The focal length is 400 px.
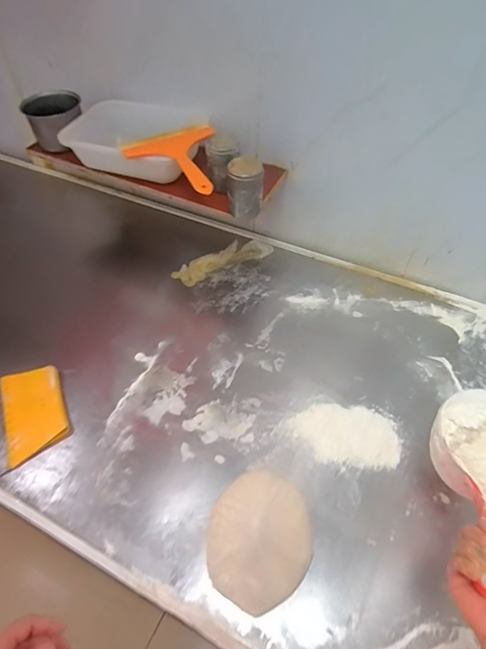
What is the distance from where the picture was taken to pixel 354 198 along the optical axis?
0.949m

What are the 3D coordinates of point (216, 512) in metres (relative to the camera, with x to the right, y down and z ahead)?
(-0.040, 0.285, 0.606)

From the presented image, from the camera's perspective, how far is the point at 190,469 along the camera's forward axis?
0.682 metres

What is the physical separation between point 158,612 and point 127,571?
868 millimetres

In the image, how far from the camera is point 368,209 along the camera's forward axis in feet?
3.114

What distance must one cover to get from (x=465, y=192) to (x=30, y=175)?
1319mm

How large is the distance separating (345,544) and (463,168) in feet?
2.463

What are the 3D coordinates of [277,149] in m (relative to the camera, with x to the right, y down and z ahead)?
(0.083, -0.416, 0.949)

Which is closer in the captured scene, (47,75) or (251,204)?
(251,204)

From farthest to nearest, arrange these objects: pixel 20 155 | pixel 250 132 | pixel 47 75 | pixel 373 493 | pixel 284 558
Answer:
pixel 20 155, pixel 47 75, pixel 250 132, pixel 373 493, pixel 284 558

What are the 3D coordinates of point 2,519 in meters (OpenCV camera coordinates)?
(-0.887, 0.719, 1.471)

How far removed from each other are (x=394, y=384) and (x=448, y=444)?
272 millimetres

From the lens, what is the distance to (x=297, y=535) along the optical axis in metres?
0.573

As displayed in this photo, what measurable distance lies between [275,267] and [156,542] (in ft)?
2.162

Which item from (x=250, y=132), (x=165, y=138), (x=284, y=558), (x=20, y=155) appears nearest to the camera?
(x=284, y=558)

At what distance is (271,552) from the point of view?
0.549 metres

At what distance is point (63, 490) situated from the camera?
2.162 feet

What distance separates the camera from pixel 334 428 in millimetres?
727

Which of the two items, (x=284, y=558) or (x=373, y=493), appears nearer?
(x=284, y=558)

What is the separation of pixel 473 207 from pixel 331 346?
417mm

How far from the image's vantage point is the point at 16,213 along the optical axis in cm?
136.0

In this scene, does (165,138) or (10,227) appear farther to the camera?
(10,227)

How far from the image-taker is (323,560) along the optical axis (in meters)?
0.594
